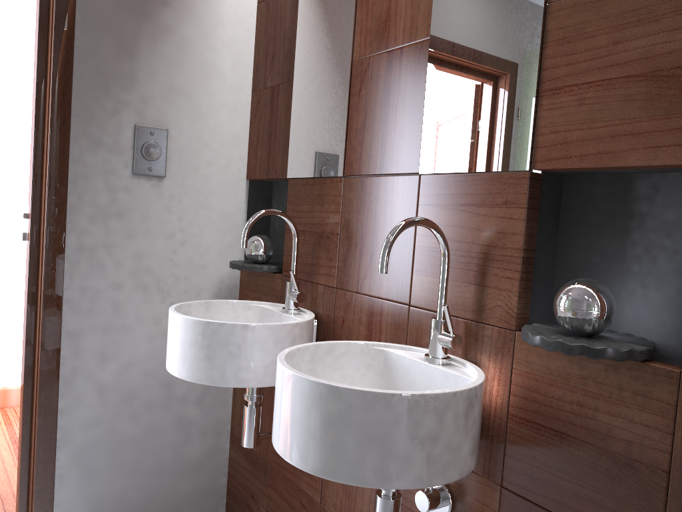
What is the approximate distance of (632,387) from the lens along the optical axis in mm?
980

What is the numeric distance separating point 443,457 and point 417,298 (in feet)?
1.51

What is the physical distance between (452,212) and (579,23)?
45 cm

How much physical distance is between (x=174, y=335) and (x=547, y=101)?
108 cm

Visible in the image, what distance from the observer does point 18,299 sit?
321cm

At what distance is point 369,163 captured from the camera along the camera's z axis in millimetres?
1575

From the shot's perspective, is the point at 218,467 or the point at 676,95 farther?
the point at 218,467

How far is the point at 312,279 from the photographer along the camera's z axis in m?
1.80

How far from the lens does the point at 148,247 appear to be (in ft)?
6.56

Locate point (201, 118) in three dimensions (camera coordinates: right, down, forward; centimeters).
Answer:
(-49, -48, 207)

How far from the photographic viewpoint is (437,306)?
136 cm

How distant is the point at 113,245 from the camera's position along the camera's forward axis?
1935 mm

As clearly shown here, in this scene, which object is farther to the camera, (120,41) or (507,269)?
(120,41)

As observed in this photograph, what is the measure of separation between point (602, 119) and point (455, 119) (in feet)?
1.16

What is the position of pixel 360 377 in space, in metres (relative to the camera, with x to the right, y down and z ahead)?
(0.05, 0.28, 1.39)

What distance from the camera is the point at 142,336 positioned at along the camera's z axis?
2.02 meters

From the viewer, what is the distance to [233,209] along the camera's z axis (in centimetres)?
217

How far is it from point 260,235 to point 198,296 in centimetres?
33

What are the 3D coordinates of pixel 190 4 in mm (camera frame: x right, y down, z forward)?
(-511, -855, 2009)

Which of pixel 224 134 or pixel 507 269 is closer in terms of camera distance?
pixel 507 269

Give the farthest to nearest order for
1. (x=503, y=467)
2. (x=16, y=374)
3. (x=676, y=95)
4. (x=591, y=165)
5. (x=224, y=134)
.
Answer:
(x=16, y=374) → (x=224, y=134) → (x=503, y=467) → (x=591, y=165) → (x=676, y=95)

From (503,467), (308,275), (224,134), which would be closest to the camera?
(503,467)

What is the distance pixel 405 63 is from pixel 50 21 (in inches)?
44.6
